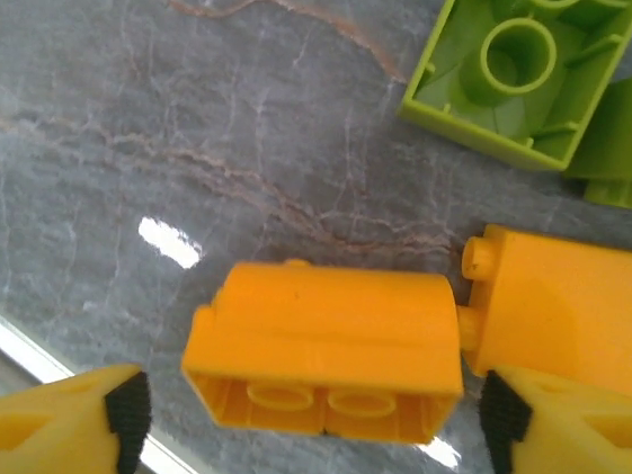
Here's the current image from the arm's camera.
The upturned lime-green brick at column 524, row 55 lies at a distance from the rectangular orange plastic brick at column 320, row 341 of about 6.8cm.
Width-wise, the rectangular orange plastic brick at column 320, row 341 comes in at 4.8cm.
